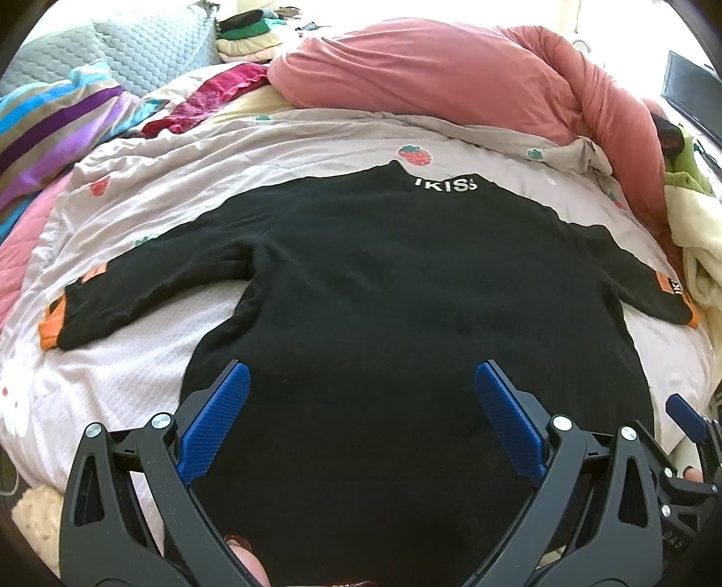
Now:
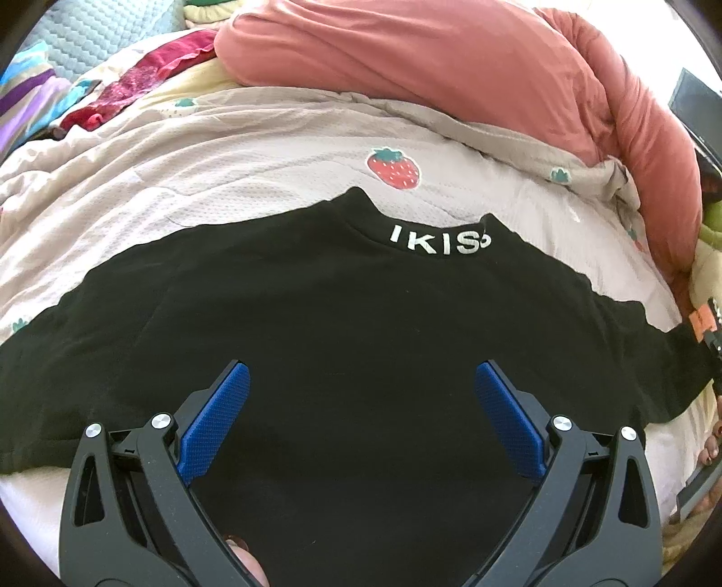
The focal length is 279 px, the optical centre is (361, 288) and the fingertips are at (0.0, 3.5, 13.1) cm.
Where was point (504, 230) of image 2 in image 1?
[484, 180]
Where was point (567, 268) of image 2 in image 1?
[535, 203]
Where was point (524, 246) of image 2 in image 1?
[500, 189]
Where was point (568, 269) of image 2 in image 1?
[536, 203]
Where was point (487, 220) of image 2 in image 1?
[474, 176]
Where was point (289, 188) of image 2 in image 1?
[354, 164]
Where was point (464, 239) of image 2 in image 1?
[458, 183]
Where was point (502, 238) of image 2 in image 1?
[483, 184]
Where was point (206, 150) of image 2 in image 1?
[294, 145]
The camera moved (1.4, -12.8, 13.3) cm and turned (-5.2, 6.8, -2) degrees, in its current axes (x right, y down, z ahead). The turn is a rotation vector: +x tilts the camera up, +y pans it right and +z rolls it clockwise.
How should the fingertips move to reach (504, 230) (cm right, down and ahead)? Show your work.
Same point in image 1: (484, 180)
Lens distortion: too large to triangulate
Depth by eye ≈ 22.5 cm
Right of the camera ≈ 13.0 cm
Down from the camera ≈ -5.2 cm
Offset = (right, down, depth) - fingertips = (13.0, -5.2, 22.5) - (0.0, 3.5, 13.1) = (13.0, -8.7, 9.4) cm
If I closed now, would that point be between the fingertips? no
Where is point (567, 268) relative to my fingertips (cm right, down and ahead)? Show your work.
Same point in image 1: (535, 203)
Lens distortion: too large to triangulate
Depth by eye ≈ 22.0 cm
Right of the camera ≈ 20.5 cm
Down from the camera ≈ -2.0 cm
Offset = (right, down, depth) - fingertips = (20.5, -2.0, 22.0) - (0.0, 3.5, 13.1) = (20.5, -5.5, 8.9) cm
If I closed now, would that point be between the fingertips? no
